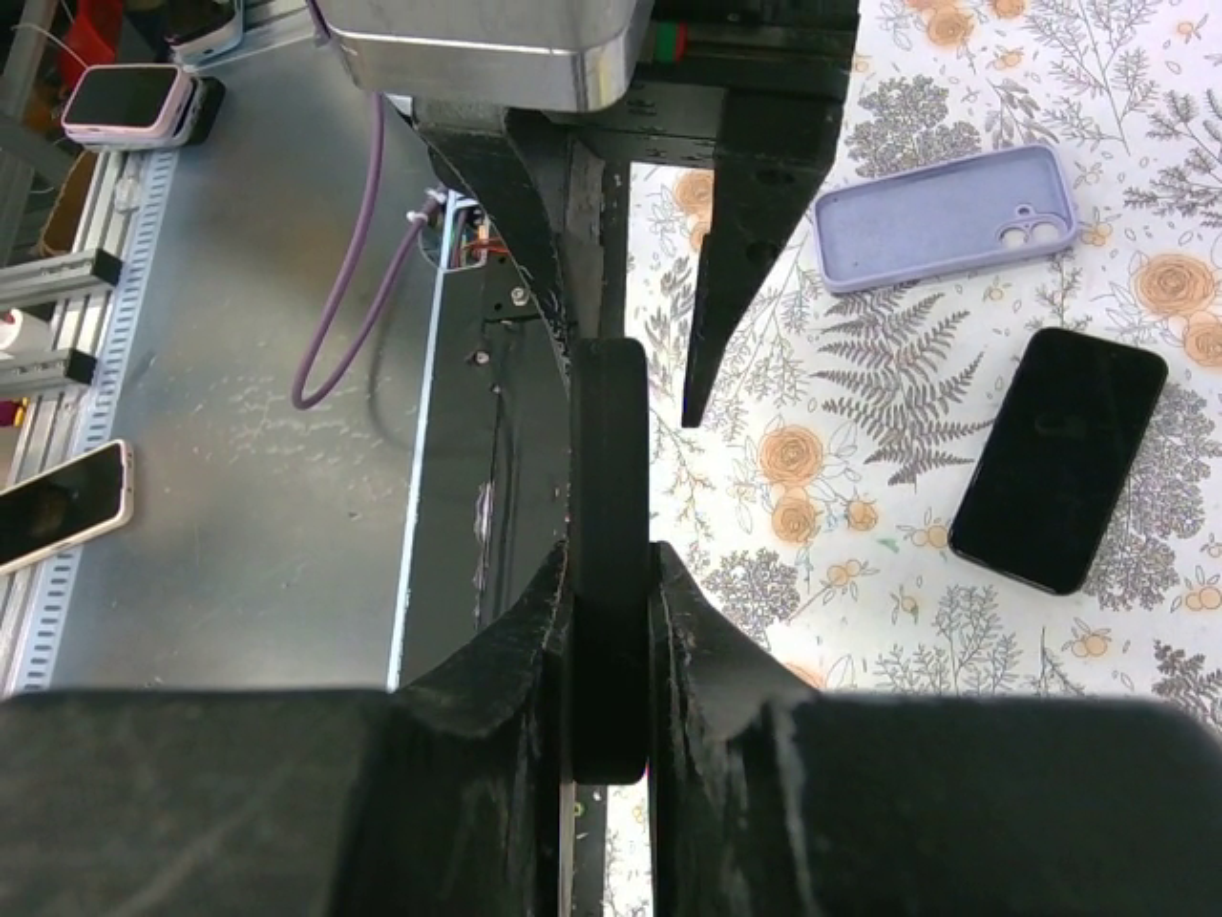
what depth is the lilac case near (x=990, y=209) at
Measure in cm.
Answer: ~47.2 centimetres
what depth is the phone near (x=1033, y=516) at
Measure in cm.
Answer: ~41.0 centimetres
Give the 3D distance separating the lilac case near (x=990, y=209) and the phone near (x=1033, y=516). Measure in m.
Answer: ~0.202 metres
